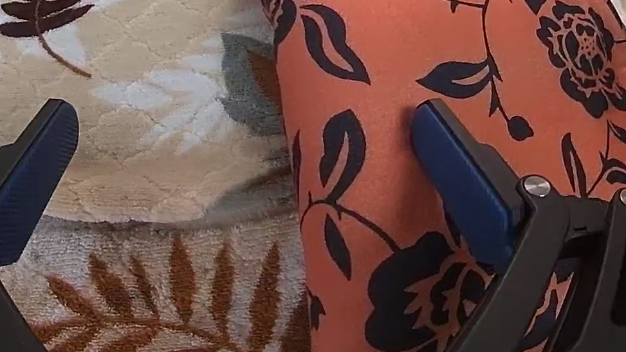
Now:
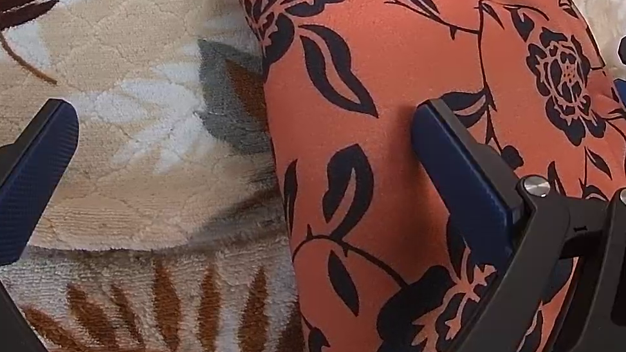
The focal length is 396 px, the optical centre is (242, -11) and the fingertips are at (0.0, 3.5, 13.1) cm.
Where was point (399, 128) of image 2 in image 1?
[393, 95]
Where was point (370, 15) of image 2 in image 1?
out of view
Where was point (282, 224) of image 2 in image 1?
[295, 201]
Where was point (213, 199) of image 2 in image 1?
[229, 175]
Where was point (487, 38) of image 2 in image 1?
[493, 12]
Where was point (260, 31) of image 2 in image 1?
[271, 17]
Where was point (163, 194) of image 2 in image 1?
[182, 171]
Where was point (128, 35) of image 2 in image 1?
[157, 31]
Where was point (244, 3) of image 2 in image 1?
out of view
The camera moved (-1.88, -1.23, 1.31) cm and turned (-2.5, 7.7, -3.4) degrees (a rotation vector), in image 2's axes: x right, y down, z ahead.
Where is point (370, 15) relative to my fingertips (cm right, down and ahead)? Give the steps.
Same point in image 1: out of view, so can't triangulate
Depth: about 14.1 cm
Right of the camera: about 4.7 cm
Down from the camera: about 1.0 cm
Offset = (right, down, depth) - fingertips = (4.7, 1.0, 14.1) - (0.0, 3.5, 13.1) = (4.7, -2.5, 1.0) cm
Is that point where the fingertips would close? no
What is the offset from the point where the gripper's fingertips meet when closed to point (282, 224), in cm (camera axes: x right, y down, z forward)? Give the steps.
Same point in image 1: (295, 201)
Lens distortion: significant, but it mostly cancels in the depth
With the camera's turn undone = (295, 201) rotated by (2.5, -7.7, 3.4) degrees = (229, 179)
Shift in x = 229 - 282 = -53 px
Pixels from centre = 229 - 242 = -13 px
Depth = (focal length * move right - pixels from centre * move ahead) / shift = (396 * (-1.88) - (-13) * 1.31) / (-53) = (-744.48 - (-17.03)) / (-53) = -727.45 / (-53) = 13.7 cm
Right of the camera: about 1.6 cm
Down from the camera: about 9.4 cm
Offset = (right, down, depth) - fingertips = (1.6, 9.4, 13.7) - (0.0, 3.5, 13.1) = (1.6, 5.9, 0.6) cm
Is that point where the fingertips would close? no
